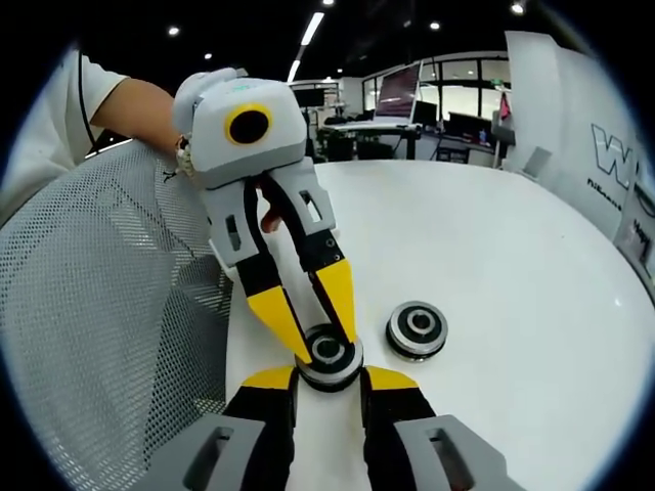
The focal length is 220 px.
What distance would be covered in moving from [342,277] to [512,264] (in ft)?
0.726

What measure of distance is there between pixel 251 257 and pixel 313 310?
72 millimetres

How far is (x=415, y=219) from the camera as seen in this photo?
0.272 meters

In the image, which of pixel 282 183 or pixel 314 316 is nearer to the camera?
pixel 282 183

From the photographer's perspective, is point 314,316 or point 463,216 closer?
point 314,316

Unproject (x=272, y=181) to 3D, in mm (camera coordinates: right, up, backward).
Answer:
(-38, 52, -135)

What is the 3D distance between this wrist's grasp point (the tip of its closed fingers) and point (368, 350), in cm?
2.6

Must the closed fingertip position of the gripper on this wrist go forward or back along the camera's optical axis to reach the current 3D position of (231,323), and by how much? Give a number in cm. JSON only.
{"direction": "forward", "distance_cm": 3.4}

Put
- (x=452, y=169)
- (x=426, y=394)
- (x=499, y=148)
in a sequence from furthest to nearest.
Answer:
(x=499, y=148) > (x=452, y=169) > (x=426, y=394)

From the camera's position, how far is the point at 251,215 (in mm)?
137

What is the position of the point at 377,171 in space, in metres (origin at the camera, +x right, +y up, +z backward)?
(0.106, 0.199, -0.455)

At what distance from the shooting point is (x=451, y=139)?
1572 millimetres

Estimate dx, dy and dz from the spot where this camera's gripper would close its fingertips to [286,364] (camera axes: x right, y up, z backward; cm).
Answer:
(-3.4, -1.0, -0.8)

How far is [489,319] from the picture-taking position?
144 mm

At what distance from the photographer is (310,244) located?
0.128 metres

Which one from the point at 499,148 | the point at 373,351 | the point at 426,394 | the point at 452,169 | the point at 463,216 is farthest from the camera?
the point at 499,148

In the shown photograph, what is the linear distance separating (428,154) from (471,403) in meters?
2.016

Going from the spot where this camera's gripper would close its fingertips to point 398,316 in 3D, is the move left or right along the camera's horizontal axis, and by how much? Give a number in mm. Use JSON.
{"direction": "right", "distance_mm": 42}

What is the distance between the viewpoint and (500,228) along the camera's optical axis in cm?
25.3

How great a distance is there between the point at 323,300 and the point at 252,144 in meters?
0.102

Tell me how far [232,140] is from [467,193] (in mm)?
417

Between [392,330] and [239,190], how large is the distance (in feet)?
0.439

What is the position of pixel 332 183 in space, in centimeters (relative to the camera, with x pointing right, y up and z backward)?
(0.3, 14.1, -38.7)

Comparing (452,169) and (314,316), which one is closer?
(314,316)

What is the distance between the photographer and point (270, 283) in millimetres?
116

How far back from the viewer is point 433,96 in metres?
2.500

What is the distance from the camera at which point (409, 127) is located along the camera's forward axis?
21.16 inches
